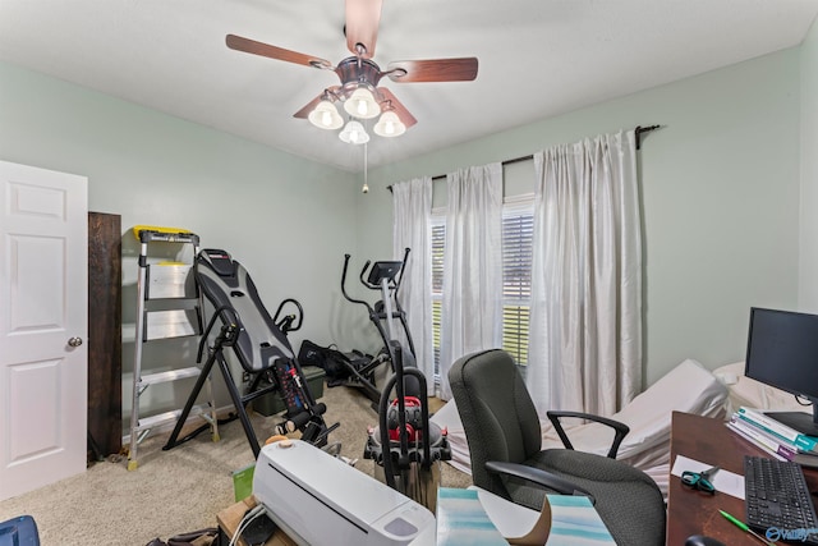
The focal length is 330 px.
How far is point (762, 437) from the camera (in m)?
1.238
